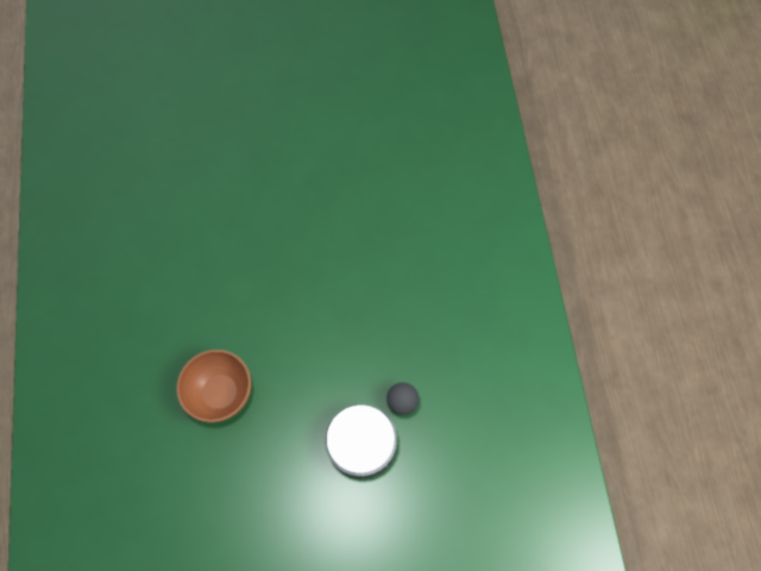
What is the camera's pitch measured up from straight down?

22 degrees.

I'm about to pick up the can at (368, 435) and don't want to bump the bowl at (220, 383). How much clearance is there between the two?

0.10 metres.

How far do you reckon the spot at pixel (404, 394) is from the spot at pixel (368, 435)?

0.07 metres.

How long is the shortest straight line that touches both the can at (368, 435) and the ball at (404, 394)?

0.01 metres.

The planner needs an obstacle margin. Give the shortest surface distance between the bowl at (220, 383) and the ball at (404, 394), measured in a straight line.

0.16 metres.

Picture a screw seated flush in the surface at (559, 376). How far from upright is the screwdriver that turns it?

0 degrees.

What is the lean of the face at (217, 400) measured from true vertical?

90 degrees.

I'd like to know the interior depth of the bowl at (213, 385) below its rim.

0.03 metres.

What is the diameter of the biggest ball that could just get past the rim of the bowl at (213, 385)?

0.08 metres.

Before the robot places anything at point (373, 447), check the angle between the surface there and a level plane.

0 degrees.

